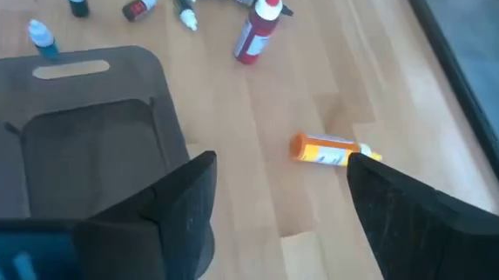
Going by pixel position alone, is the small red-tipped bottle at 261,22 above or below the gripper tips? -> Above
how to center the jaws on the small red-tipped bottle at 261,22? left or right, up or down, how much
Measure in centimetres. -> Left by 0.3 centimetres / up by 5.1 centimetres
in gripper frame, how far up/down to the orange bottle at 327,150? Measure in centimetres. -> Down by 8.8 centimetres
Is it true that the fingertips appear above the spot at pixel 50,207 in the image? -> Yes
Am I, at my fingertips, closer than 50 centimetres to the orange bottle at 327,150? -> Yes
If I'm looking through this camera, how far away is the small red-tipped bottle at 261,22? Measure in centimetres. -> 31.0 centimetres
